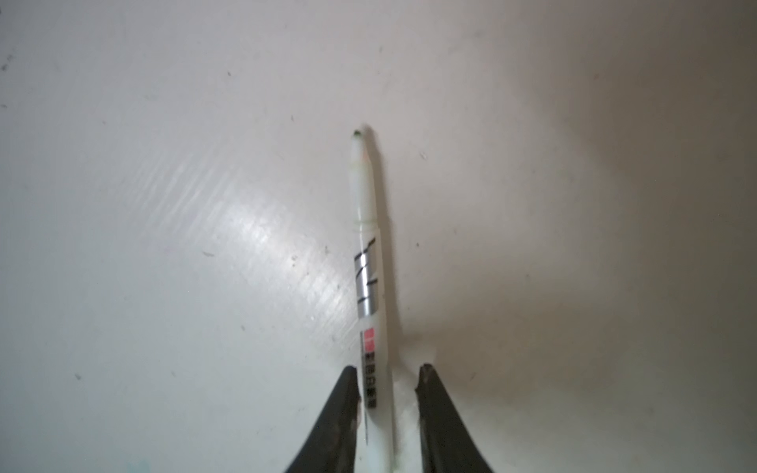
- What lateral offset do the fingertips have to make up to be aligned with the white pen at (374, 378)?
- Left by 0.4cm.
